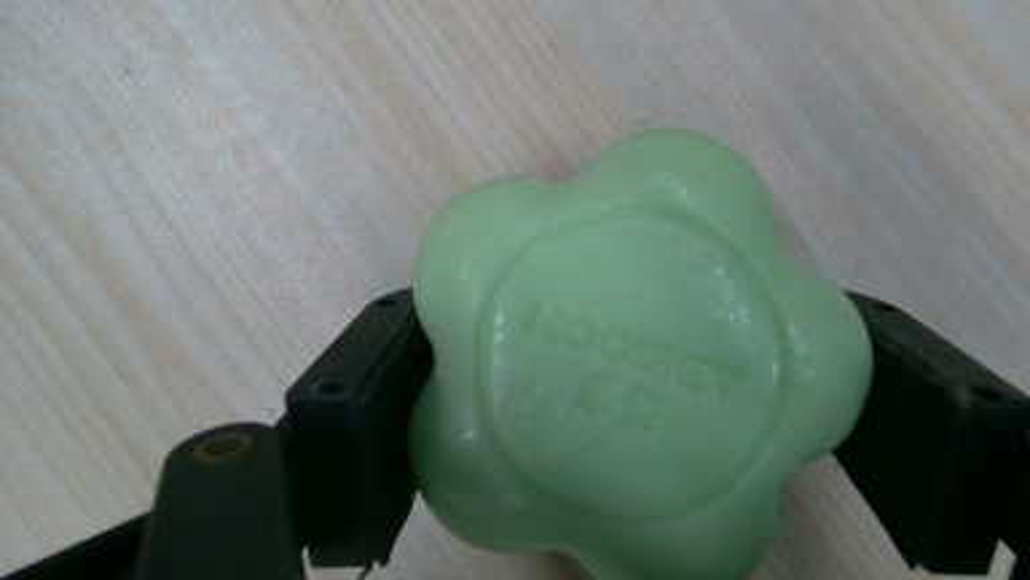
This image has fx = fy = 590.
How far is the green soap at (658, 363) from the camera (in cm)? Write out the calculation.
Real size ≈ 5.5 cm
Edge pixels: (437, 359), (871, 367)
Size in the image = sqrt((871 - 437)^2 + (367 - 359)^2) = 434 px
Depth = focal length * real size / size in the image = 590 * 5.5 / 434 = 7.5 cm
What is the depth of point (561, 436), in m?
0.07
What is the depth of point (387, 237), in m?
0.11
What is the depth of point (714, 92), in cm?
10.9
